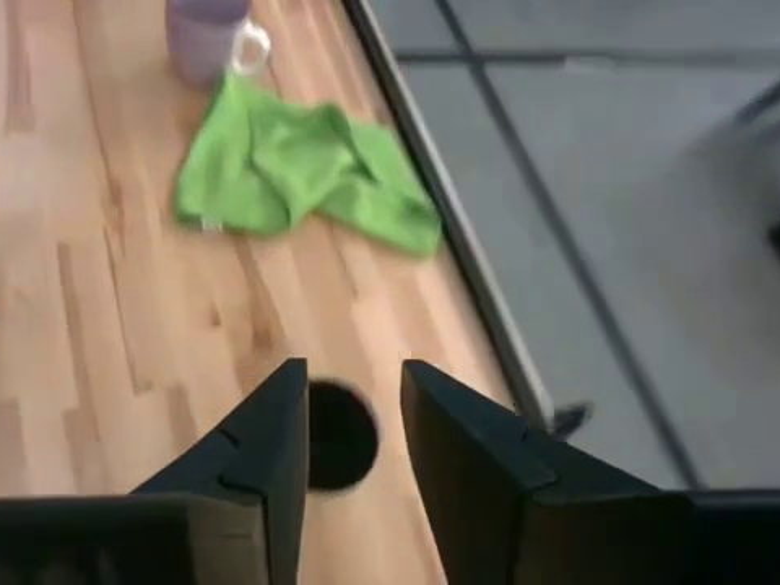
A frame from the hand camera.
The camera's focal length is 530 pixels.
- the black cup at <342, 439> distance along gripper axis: 23.8 cm
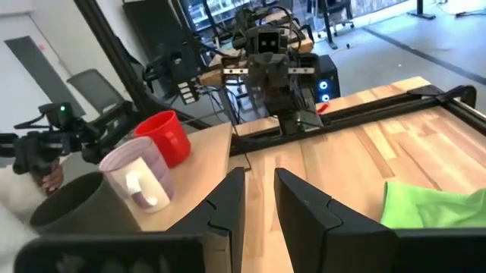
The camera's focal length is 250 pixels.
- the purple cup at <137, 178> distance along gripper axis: 19.6 cm
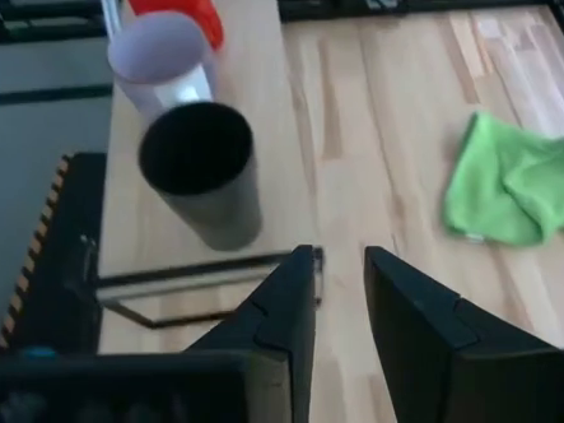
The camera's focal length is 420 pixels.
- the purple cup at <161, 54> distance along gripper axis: 31.2 cm
